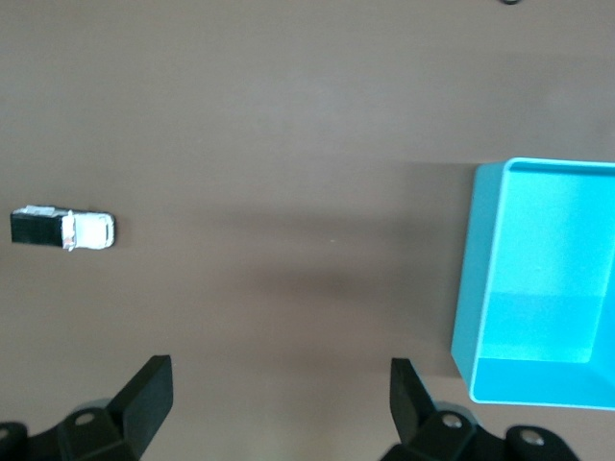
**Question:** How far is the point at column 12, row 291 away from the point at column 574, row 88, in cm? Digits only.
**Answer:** 87.8

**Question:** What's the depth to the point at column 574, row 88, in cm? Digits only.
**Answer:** 50.4

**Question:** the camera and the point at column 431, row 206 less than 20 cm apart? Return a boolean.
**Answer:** False

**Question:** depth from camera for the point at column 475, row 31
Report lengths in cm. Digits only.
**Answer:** 49.1

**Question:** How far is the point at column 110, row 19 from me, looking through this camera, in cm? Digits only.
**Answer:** 49.4

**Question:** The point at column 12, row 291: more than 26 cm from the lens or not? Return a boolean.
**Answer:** True

